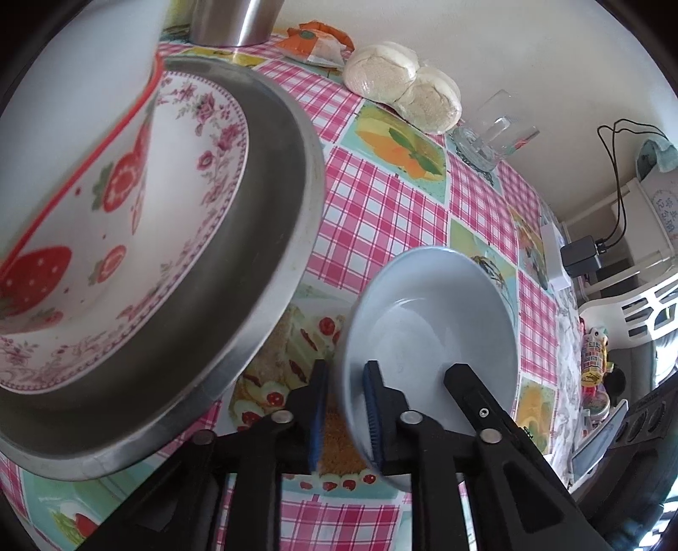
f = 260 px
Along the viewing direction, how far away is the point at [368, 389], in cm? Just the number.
10.0
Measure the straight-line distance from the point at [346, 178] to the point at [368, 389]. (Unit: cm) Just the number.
15.5
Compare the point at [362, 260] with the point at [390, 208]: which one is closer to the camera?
point at [362, 260]
